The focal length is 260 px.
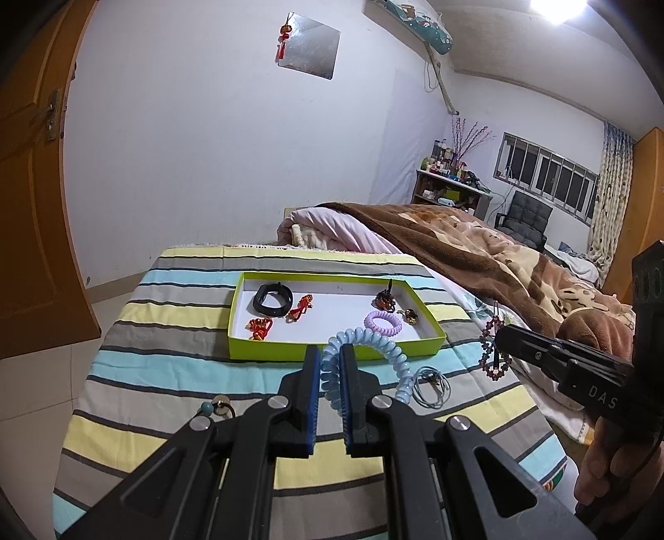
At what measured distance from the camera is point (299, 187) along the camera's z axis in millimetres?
1496

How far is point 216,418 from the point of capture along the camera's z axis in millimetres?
204

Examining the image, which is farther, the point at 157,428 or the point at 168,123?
the point at 168,123

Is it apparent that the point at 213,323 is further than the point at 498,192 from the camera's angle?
No

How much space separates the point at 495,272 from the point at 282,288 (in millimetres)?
722

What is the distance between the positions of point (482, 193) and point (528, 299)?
1.719 meters

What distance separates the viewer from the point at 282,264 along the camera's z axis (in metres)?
0.473

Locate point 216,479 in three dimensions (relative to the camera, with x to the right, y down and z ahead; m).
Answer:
(-0.031, 0.053, 0.050)

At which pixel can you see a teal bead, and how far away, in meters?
(207, 407), 0.202 meters

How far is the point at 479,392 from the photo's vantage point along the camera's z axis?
10.74 inches

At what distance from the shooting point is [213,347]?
27.8 cm

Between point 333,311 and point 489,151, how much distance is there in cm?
271.4

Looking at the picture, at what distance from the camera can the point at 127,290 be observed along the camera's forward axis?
1.029 metres

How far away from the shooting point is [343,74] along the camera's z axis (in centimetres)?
121.3

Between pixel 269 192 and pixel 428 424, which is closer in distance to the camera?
pixel 428 424

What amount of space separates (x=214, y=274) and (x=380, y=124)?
71.84 inches

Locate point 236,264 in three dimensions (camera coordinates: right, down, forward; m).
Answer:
(-0.168, -0.038, 0.448)

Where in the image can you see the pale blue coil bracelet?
(374,353)

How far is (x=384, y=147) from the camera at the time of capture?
1.794m
